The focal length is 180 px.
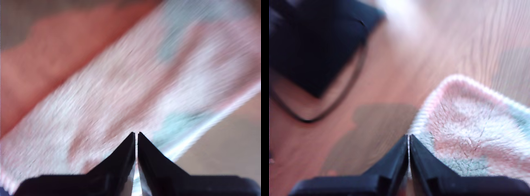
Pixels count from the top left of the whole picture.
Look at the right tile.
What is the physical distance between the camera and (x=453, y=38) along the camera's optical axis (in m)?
0.27

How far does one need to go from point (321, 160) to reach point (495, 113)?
221mm

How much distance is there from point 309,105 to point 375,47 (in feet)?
0.43

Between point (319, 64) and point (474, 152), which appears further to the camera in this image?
point (319, 64)

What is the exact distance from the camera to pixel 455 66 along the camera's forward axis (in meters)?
0.26

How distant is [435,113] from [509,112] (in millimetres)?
81

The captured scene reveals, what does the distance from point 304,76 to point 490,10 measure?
0.30 metres

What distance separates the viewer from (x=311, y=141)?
0.25 m

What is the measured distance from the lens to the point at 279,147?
25.8 centimetres

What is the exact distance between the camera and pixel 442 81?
0.25 meters

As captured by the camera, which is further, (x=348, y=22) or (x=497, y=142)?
(x=348, y=22)

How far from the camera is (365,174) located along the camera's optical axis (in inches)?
3.15

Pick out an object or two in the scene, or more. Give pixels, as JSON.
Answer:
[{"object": "cable", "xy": [330, 111]}]

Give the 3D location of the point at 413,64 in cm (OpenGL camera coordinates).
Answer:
(1.6, 5.2, -26.9)

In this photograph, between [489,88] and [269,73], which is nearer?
[489,88]

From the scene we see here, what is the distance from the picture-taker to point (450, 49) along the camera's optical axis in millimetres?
267

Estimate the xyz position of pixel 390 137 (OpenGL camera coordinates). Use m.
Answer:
(-0.015, -0.047, -0.235)

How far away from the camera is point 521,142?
19.4 centimetres
